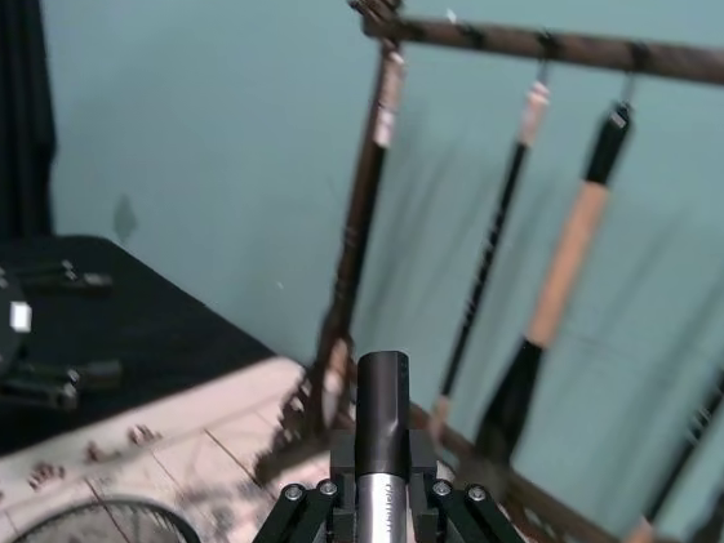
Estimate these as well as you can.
**Question:** What's the camera depth reading for pixel (493, 377)? (Unit: inches)
**Answer:** About 16.4 inches.

**Question:** Work out which of pixel (137, 446) and pixel (480, 457) is closer to the camera.
**Answer:** Pixel (480, 457).

**Question:** is pixel (327, 181) further away than 8 inches from cam
**Answer:** Yep.

**Question:** How far away from the viewer does pixel (198, 470) sit? (Unit: inches)
**Answer:** About 15.3 inches.

**Question:** I'd like the distance from the camera to pixel (434, 521). (Unit: inches)
**Answer:** About 5.5 inches.

**Question:** Is pixel (723, 148) in excess of 29 inches from the lens?
**Answer:** Nope.

**Question:** Between pixel (493, 377) and pixel (198, 470), how far is it? (Unit: inches)
**Answer:** About 9.7 inches.

**Question:** Estimate, in the real 3D scene, the distance from pixel (480, 457) to pixel (327, 181). (Unit: inches)
**Answer:** About 12.1 inches.

